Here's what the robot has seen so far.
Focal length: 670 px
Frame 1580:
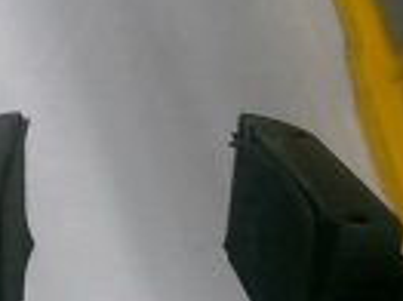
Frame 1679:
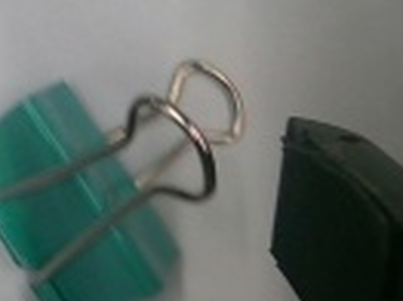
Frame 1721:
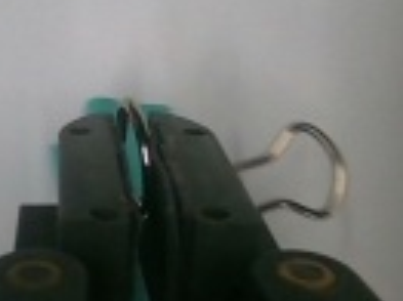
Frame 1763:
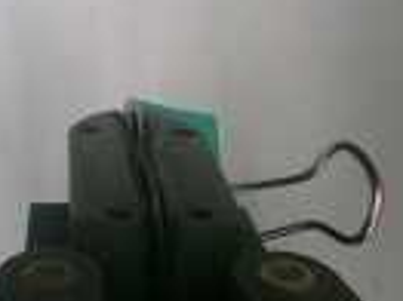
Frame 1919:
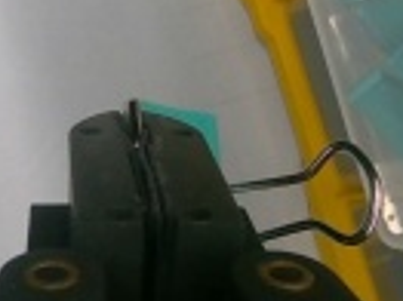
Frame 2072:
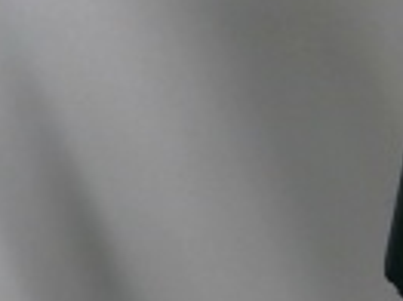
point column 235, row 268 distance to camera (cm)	18.9
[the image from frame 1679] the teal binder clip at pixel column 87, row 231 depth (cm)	12.2
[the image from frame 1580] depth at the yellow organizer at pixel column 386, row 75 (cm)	34.4
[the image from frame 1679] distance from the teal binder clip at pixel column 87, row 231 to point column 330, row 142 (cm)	4.8
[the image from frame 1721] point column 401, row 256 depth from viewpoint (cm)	15.4
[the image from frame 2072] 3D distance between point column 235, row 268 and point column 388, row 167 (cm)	5.1
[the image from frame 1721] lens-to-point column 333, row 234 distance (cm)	15.3
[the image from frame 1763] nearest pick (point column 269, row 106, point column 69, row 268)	point column 69, row 268
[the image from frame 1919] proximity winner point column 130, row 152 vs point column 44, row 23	point column 130, row 152
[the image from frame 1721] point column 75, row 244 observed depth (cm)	8.2
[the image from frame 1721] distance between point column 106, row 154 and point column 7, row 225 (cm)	5.0
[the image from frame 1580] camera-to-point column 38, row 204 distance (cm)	32.8
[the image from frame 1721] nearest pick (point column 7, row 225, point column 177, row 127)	point column 177, row 127
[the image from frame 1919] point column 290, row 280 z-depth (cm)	8.1
